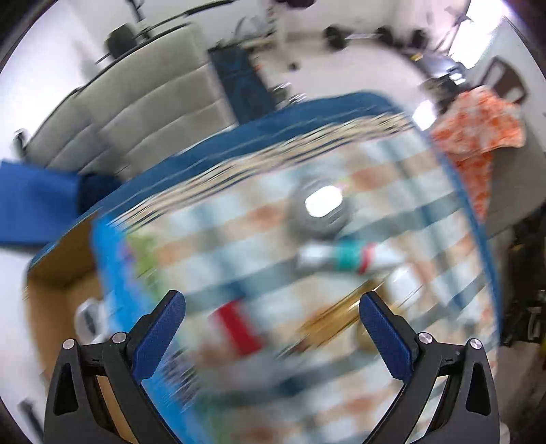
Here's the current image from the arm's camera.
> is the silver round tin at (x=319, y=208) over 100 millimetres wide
no
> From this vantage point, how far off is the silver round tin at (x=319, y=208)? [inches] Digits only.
8.9
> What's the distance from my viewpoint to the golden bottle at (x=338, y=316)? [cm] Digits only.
23.7
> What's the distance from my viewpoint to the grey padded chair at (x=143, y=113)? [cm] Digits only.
48.2
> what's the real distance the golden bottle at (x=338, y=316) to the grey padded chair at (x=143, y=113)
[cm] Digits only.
70.7
